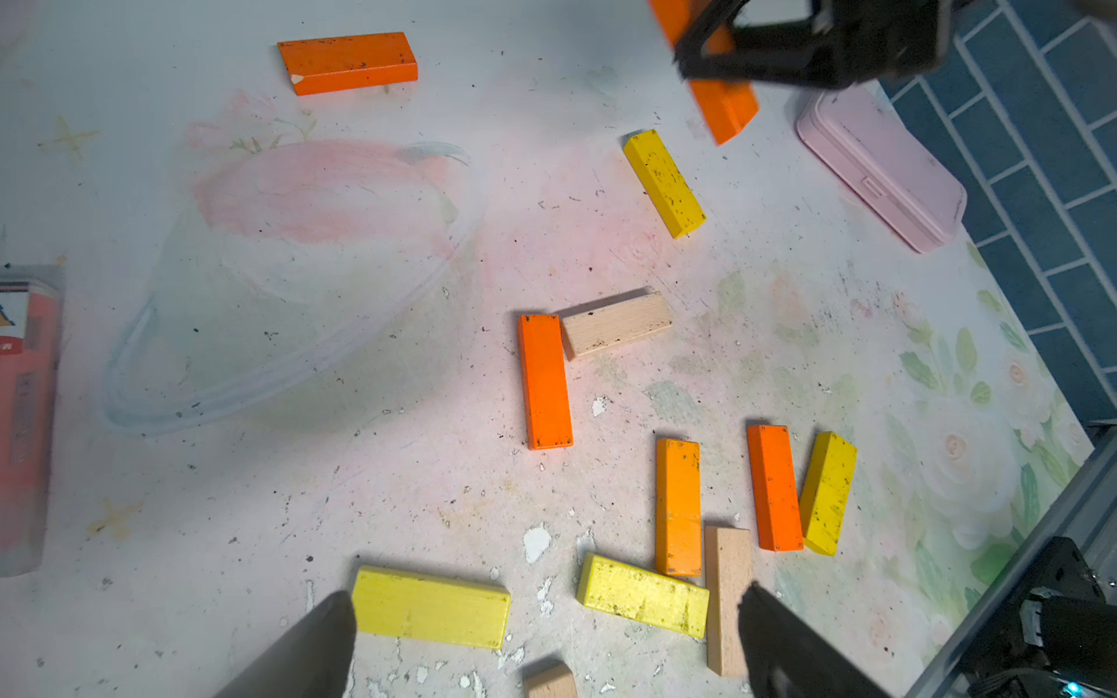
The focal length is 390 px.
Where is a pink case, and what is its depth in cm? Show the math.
Pixel: (858, 139)
Edges: (816, 97), (956, 234)
Apparent span = √((956 − 816)² + (234 − 97)²) = 196 px
Real span ≈ 19.6 cm
Distance from the camera = focal length × real span / apparent span = 390 × 19.6 / 196 = 39.0 cm
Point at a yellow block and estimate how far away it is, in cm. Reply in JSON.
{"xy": [405, 604], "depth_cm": 22.1}
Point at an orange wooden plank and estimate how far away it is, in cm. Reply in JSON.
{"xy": [769, 442], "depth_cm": 30.9}
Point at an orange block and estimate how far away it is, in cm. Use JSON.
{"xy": [374, 59], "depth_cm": 28.5}
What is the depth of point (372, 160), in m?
0.284
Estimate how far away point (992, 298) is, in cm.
44.9
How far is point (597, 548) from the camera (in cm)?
26.9
